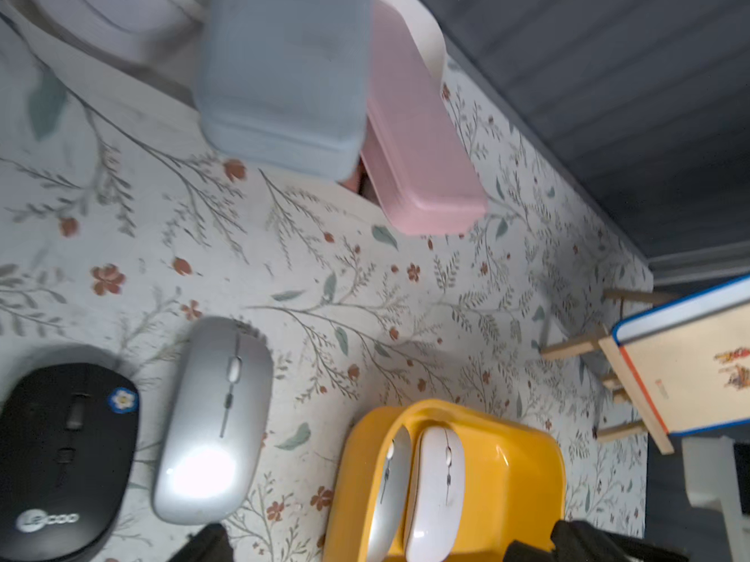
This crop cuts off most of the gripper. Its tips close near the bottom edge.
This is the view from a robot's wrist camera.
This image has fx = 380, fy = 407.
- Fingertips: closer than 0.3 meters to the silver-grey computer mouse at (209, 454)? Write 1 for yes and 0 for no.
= 1
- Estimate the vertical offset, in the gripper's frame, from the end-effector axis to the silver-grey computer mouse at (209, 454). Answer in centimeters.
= down: 7.7
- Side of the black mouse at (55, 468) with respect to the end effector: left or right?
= left
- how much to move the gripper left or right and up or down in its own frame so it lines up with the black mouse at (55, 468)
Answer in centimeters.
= left: 15.5 and down: 4.7
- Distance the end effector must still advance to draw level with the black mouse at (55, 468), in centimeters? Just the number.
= 6.7
